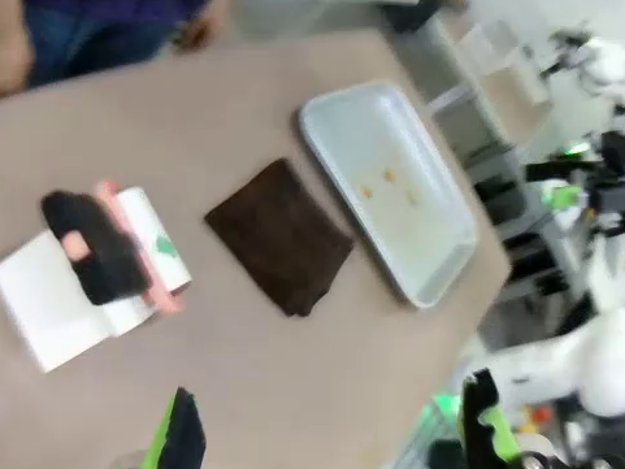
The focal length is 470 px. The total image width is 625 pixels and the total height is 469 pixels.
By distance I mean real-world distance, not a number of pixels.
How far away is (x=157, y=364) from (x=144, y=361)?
0.043 ft

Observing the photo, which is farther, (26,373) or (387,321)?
(387,321)

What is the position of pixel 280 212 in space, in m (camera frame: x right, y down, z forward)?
(-0.038, -0.026, 0.547)

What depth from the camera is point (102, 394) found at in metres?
0.361

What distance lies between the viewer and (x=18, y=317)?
311mm

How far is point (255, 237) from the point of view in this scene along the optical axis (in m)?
0.516

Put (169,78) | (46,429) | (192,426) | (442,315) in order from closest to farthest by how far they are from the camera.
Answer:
(192,426), (46,429), (169,78), (442,315)

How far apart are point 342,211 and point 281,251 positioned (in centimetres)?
13.6

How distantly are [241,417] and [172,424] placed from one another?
0.363 metres

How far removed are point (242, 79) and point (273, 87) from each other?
0.162 ft

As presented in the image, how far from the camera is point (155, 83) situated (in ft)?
1.619

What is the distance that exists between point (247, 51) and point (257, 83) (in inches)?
2.08

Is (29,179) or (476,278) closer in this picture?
(29,179)

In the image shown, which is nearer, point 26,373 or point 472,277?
point 26,373

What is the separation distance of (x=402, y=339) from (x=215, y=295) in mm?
292

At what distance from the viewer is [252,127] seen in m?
0.575

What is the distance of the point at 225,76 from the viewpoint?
567 mm

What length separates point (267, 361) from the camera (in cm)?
48.3

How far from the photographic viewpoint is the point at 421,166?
81.3 centimetres

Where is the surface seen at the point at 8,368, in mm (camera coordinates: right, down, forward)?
(-242, 107, 311)

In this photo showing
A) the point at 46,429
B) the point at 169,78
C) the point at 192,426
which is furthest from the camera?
the point at 169,78

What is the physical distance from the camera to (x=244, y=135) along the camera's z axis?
564mm

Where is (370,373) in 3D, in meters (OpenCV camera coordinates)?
(0.076, 0.175, 0.577)
